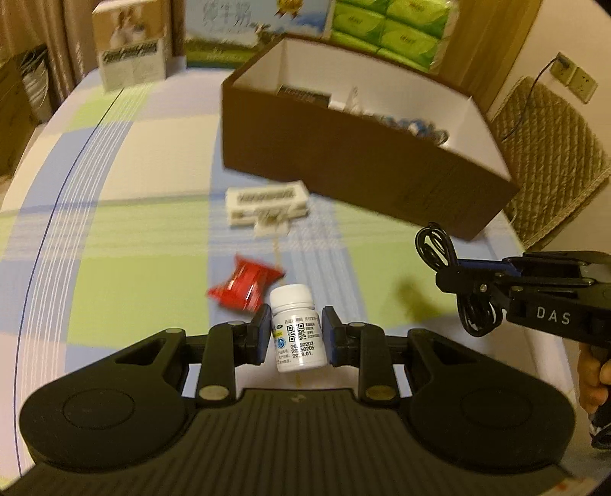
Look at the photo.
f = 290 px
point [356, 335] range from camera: 0.105 m
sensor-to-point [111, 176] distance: 0.307 m
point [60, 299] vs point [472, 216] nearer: Point [60, 299]
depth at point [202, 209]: 0.302 m
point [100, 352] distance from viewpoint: 0.196 m
